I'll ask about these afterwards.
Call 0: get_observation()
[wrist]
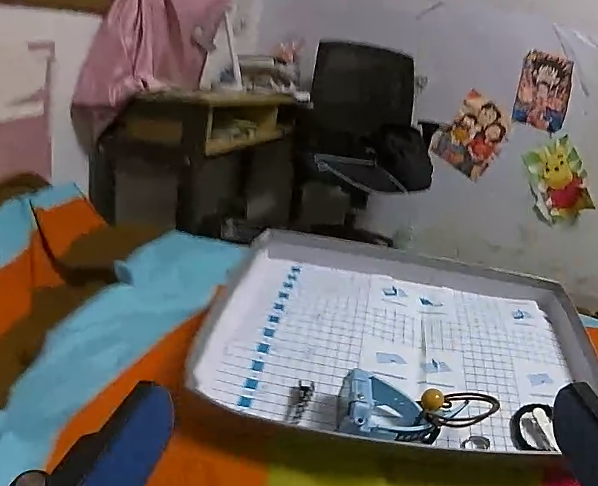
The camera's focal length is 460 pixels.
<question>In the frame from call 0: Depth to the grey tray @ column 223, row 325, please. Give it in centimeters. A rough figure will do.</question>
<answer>39</answer>
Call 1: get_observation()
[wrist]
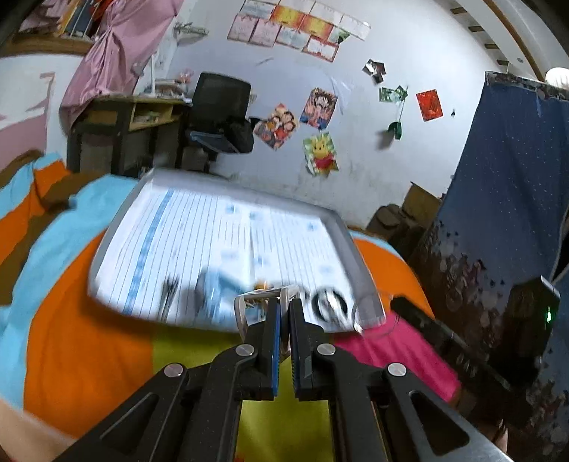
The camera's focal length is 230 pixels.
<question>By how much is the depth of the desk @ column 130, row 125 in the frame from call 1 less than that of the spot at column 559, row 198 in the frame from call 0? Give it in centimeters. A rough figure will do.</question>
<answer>115</answer>
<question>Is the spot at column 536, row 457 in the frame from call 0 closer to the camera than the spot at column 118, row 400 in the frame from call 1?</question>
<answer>no</answer>
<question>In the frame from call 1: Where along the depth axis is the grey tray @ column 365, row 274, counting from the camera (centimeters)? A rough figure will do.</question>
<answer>32</answer>
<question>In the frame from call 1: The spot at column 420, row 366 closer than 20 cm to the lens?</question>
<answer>no</answer>
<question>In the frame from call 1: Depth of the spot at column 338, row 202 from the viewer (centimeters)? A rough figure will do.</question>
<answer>225</answer>
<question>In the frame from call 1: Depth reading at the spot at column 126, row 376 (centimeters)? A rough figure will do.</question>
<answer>15</answer>
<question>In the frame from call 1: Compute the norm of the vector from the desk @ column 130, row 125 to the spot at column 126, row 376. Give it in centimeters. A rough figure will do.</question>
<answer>99</answer>
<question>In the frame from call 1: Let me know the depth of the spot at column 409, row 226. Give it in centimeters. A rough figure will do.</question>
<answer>121</answer>
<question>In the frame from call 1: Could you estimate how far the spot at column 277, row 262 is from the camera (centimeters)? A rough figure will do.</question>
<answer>31</answer>
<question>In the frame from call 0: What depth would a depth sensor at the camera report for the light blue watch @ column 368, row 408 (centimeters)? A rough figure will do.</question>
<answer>29</answer>
